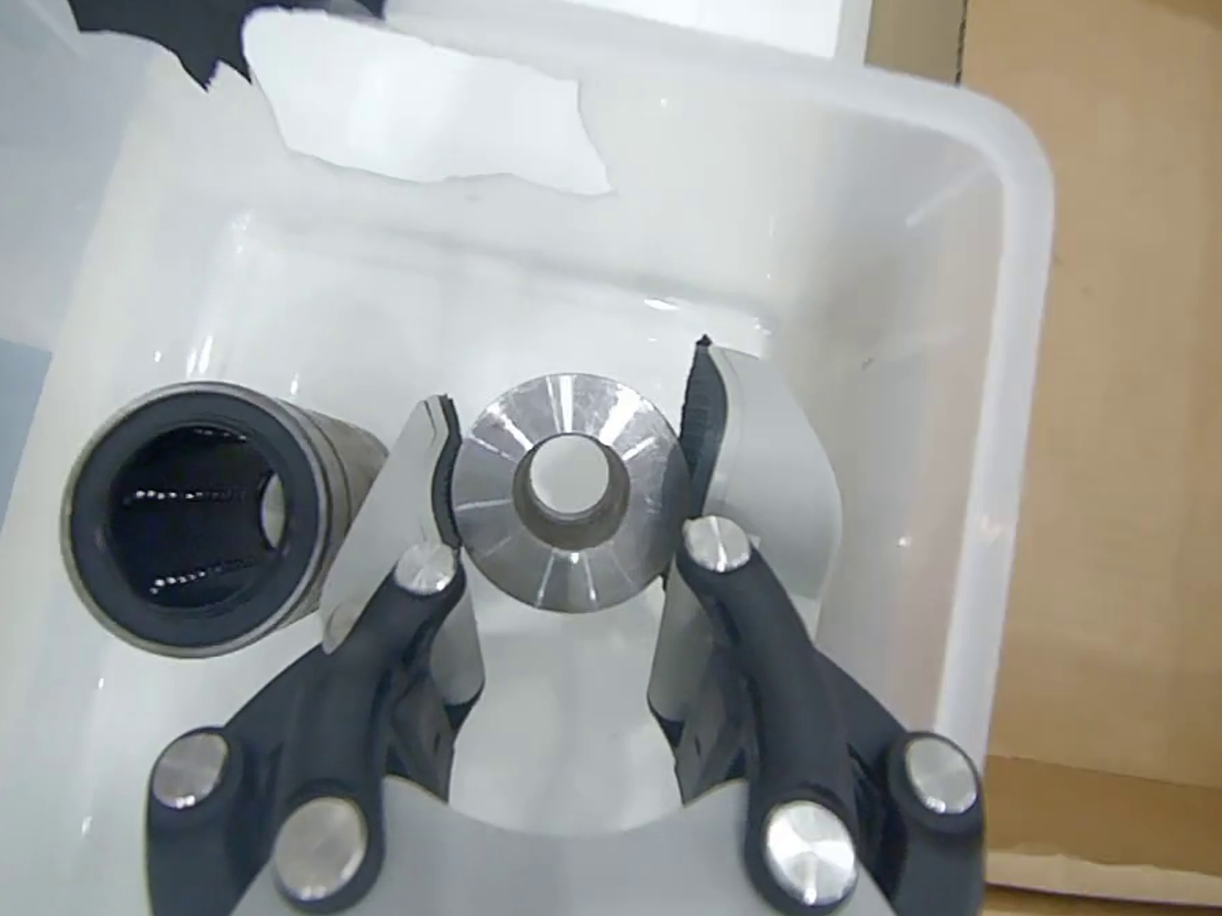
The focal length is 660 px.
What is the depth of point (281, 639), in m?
0.183
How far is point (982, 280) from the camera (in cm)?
10.9
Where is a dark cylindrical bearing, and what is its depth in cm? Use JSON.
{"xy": [213, 504], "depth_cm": 14.6}
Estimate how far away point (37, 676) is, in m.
0.177
